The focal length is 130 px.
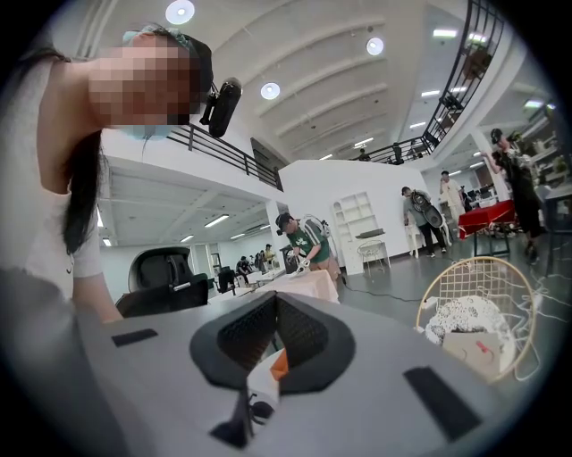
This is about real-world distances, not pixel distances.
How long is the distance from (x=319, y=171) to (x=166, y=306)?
434.5 cm

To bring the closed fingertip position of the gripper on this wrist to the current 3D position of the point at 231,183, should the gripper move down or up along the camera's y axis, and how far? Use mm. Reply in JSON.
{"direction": "up", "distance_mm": 977}

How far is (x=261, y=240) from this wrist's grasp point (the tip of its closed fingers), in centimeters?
628.1

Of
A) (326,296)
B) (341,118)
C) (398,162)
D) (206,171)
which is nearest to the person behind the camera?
(326,296)

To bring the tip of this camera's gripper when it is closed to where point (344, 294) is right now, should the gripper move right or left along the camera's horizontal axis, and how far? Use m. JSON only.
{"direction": "right", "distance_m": 1.121}

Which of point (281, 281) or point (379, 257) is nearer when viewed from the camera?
point (281, 281)

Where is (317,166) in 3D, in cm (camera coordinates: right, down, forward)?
(118.1, -191.8, 389.5)

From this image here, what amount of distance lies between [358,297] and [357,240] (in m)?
1.556

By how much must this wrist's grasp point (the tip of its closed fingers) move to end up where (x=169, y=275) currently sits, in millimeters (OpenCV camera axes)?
(-451, 144, 347)

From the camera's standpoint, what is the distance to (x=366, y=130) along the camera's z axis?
5618mm

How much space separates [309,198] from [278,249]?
1.792m

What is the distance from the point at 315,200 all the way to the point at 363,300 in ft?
9.587

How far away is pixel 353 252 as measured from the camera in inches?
115.55

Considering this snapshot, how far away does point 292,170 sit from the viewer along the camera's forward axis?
14.266ft

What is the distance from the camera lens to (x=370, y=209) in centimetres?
309.0

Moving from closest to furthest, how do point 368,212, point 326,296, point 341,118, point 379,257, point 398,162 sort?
point 326,296
point 379,257
point 368,212
point 398,162
point 341,118

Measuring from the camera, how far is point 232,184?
105.06 inches

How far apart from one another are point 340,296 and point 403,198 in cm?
299.1

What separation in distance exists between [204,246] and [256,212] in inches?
143.23

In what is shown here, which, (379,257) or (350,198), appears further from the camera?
(350,198)

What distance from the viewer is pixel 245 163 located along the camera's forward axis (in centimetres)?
343.2

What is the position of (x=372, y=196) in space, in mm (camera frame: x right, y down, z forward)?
(2429, -825, 3096)

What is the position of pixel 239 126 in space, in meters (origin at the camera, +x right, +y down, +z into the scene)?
(-1.303, -3.364, 3.743)

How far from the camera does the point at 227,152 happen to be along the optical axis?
9.991 feet

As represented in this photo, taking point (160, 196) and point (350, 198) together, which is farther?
point (350, 198)

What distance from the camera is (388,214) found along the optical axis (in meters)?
2.891

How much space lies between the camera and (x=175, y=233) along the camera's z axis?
15.658ft
